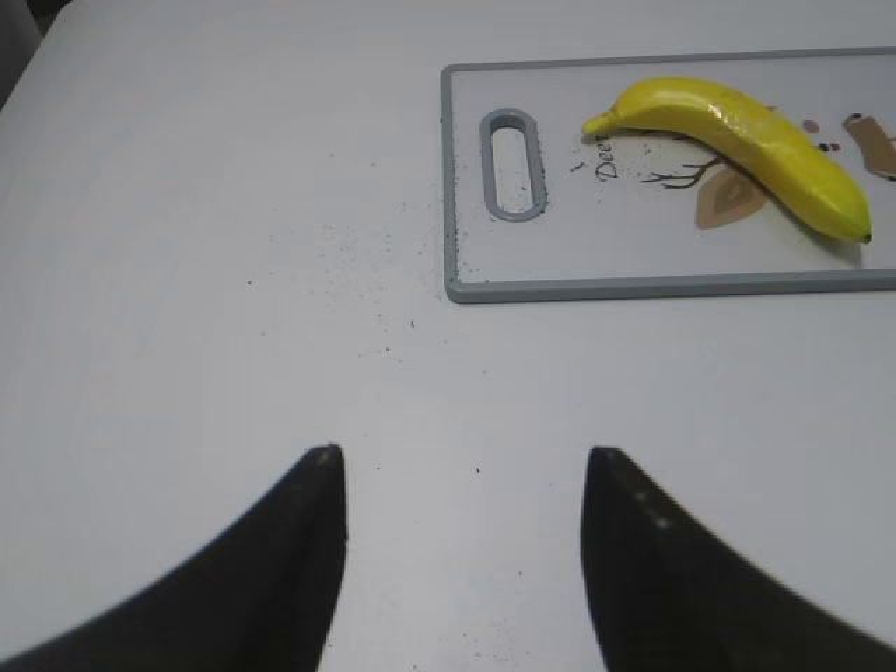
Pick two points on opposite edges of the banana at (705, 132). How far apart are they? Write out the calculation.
True size ≈ 16.3 cm
Endpoints: (620, 98), (864, 196)
Size in pixels = sqrt((864 - 620)^2 + (196 - 98)^2) = 263 px
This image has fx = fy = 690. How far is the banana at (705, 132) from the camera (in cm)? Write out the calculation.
Distance from the camera = focal length * true size / size in pixels = 690 * 16.3 / 263 = 42.8 cm
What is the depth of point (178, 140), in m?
0.52
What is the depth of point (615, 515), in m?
0.10
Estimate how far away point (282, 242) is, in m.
0.45
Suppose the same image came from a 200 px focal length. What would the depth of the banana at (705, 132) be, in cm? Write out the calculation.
Distance from the camera = focal length * true size / size in pixels = 200 * 16.3 / 263 = 12.4 cm
